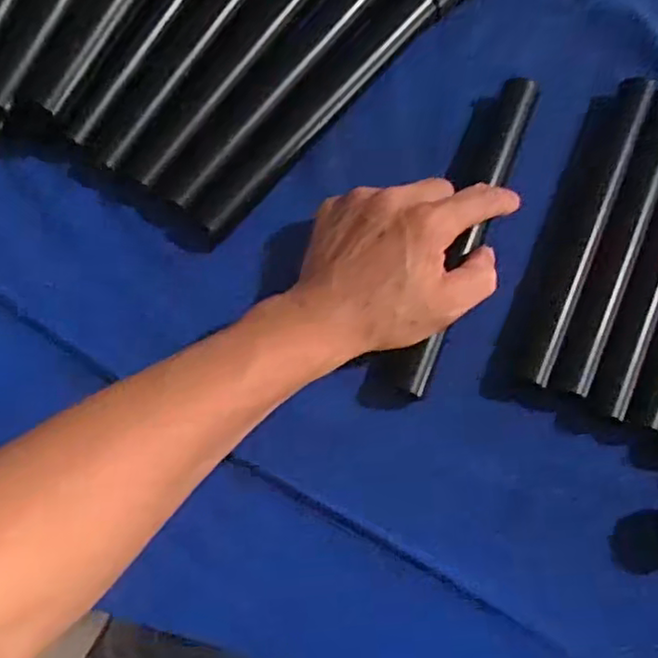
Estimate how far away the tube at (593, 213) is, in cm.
41.1
